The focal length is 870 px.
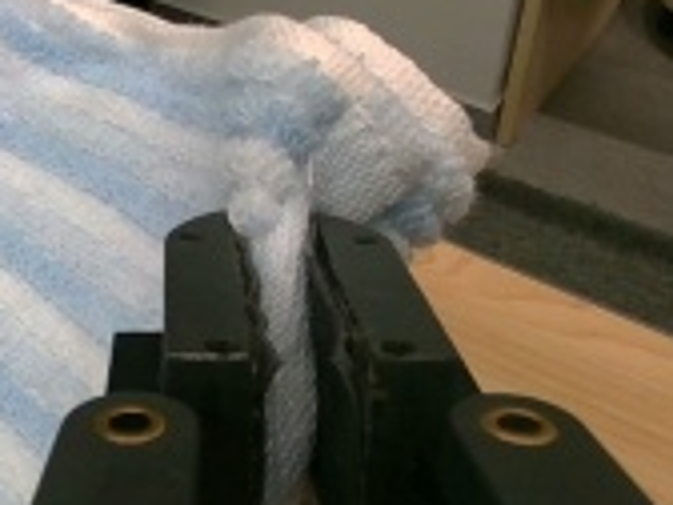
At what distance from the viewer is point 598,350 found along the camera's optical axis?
413 millimetres

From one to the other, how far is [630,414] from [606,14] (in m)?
1.561

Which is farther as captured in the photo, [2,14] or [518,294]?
[518,294]

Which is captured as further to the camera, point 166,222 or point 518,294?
point 518,294

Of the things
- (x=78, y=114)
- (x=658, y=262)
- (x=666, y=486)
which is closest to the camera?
(x=78, y=114)

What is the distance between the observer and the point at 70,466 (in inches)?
2.39

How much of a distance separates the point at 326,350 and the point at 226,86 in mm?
61

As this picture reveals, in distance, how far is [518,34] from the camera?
55.37 inches

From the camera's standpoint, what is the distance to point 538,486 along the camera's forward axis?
65 millimetres

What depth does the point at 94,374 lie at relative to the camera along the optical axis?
0.110 metres

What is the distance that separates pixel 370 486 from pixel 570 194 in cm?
142.6

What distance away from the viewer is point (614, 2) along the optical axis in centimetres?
183.2

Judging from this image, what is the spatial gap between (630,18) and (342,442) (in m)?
1.972

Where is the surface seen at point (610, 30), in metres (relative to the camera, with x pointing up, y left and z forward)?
(0.450, -0.543, 1.856)

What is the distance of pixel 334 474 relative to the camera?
8.7 centimetres

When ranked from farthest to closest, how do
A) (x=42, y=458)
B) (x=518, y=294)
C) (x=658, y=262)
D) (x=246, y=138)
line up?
(x=658, y=262), (x=518, y=294), (x=246, y=138), (x=42, y=458)

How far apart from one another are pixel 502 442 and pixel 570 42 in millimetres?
1652

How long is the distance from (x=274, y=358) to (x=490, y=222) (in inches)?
52.42

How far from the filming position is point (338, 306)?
9.0cm

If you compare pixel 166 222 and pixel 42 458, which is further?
pixel 166 222

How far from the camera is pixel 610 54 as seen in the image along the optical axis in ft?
5.852

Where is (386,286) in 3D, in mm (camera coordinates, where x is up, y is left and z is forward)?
(-3, -5, 91)

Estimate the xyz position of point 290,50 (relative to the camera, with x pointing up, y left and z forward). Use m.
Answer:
(0.030, 0.007, 0.129)
